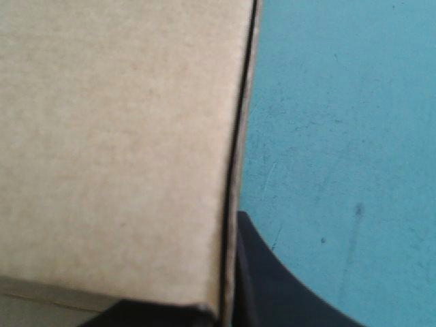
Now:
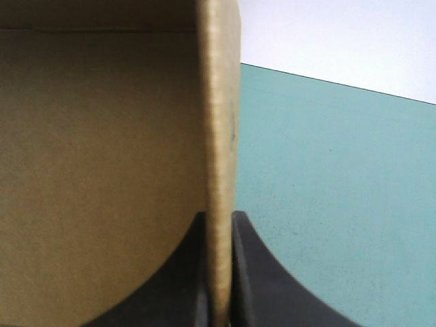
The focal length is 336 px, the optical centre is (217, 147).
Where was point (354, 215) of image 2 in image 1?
[425, 94]
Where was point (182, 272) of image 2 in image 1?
on the gripper
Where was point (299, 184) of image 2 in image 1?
[339, 53]
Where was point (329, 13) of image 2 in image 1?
out of view
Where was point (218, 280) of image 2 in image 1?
moved
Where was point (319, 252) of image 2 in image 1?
[369, 146]
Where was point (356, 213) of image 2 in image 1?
[428, 91]
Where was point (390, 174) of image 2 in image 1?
out of view
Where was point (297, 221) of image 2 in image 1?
[335, 103]
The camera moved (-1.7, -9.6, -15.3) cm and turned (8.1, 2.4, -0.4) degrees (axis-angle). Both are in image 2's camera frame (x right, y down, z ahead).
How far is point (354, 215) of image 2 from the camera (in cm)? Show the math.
In image 1: (425, 94)
Lens distortion: small
With the camera's turn undone = (425, 94) rotated by (-8.1, -2.4, 0.4) degrees = (404, 144)
Parallax in y = 144 - 215 = -71 px
Pixels from centre = 144 - 147 = -3 px
Depth = (focal length * move down - pixels from centre * move ahead) / parallax = (336 * (-9.6) - (-3) * (-15.3)) / (-71) = (-3225.6 - 45.9) / (-71) = -3271.5 / (-71) = 46.1 cm
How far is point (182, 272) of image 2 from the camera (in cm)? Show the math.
In image 1: it moves with the camera, so can't triangulate
Estimated depth: about 8.0 cm
